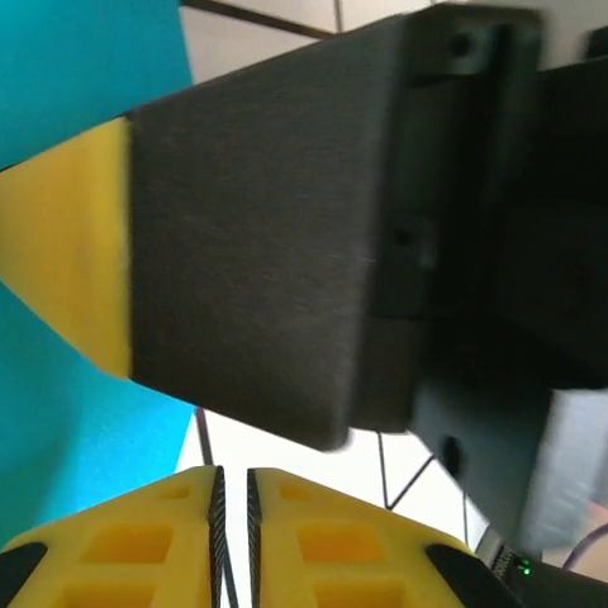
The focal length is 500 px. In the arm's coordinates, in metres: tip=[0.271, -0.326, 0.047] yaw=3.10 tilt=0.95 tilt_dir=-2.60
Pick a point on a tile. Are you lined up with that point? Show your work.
Tile: pixel (224, 44)
Spot straight below the gripper: (119, 452)
Offset right in the picture ≈ 0.034 m
Offset up in the picture ≈ 0.108 m
Picture right, in the arm's axes = (cos(yaw), sin(yaw)) = (cos(3.10), sin(3.10)) = (-0.999, 0.042)
Picture up, in the arm's axes = (-sin(yaw), cos(yaw)) = (-0.042, -0.999)
Move = offset right × picture right + offset up × picture up = 0.034 × (-0.999, 0.042) + 0.108 × (-0.042, -0.999) = (-0.039, -0.106) m
New position = tip + move = (0.271, -0.326) + (-0.039, -0.106) = (0.232, -0.432) m
Distance to move = √((-0.039)² + (-0.106)²) = 0.113 m
Lined up (within 0.02 m)? 0.113 ≥ 0.02, so no
